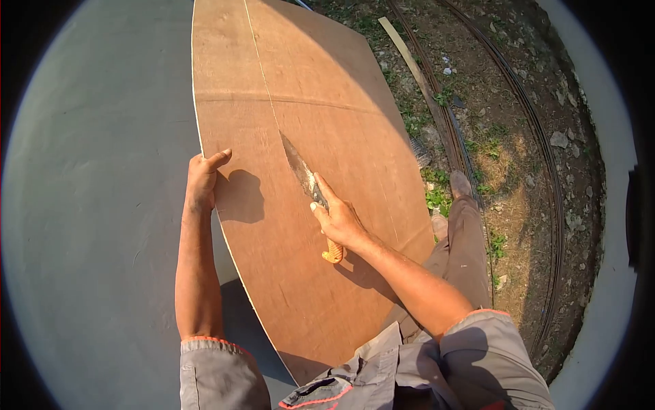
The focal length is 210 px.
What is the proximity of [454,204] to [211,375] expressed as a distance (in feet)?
3.62

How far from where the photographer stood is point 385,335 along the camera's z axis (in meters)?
0.54

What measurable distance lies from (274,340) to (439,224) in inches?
39.91

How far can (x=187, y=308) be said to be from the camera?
0.27 metres

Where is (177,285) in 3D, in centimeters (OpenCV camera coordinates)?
(-24.5, 11.6, 28.4)

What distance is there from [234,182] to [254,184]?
0.141 feet

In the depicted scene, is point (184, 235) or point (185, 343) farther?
point (184, 235)

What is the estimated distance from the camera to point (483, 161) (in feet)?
2.75

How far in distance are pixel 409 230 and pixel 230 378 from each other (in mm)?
848

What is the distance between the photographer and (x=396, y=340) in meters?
0.45

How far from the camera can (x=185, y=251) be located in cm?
29.5

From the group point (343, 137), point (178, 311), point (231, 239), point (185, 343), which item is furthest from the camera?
point (343, 137)

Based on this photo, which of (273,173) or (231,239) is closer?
(231,239)

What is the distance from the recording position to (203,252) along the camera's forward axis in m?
0.31

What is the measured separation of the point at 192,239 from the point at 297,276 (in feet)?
0.78

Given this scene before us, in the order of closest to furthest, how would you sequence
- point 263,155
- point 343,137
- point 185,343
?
1. point 185,343
2. point 263,155
3. point 343,137

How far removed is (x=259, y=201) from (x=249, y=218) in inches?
1.70

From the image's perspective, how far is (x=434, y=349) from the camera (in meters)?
0.26

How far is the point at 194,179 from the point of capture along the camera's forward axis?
12.09 inches

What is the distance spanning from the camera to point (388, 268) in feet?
1.15

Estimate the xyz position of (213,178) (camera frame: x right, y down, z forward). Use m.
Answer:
(-0.190, -0.069, 0.331)

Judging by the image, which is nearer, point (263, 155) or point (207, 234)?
point (207, 234)

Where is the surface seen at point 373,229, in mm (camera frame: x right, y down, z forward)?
(166, 39, 667)
